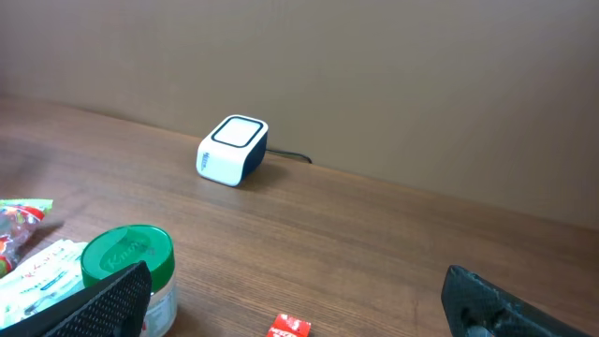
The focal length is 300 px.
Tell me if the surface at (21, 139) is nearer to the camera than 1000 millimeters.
Yes

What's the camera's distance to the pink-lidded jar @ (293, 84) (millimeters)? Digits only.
Pink-lidded jar not visible

